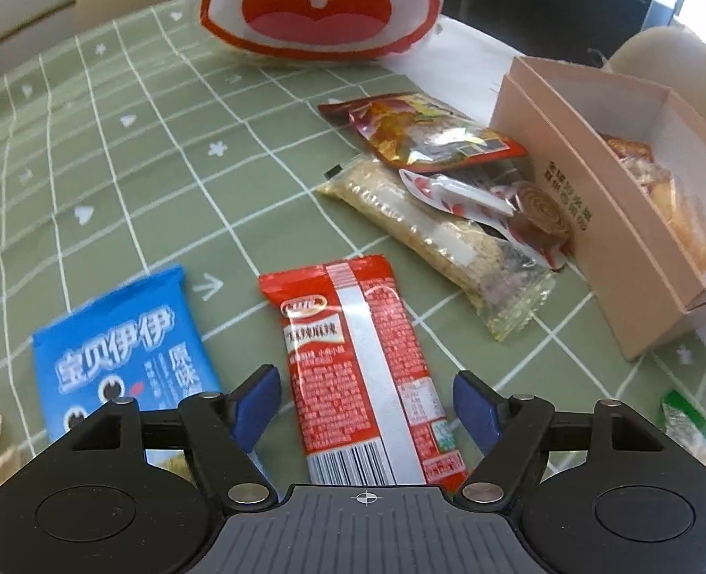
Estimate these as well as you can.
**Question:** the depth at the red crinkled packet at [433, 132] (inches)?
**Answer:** 9.1 in

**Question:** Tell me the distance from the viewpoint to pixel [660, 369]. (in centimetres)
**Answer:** 17.5 cm

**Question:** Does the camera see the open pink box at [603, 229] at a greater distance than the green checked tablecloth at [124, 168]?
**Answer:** No

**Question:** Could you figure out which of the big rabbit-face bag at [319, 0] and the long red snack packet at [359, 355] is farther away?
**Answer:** The big rabbit-face bag

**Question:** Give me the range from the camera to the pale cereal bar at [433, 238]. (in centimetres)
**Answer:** 19.0 cm

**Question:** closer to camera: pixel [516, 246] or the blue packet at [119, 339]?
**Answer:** The blue packet at [119, 339]

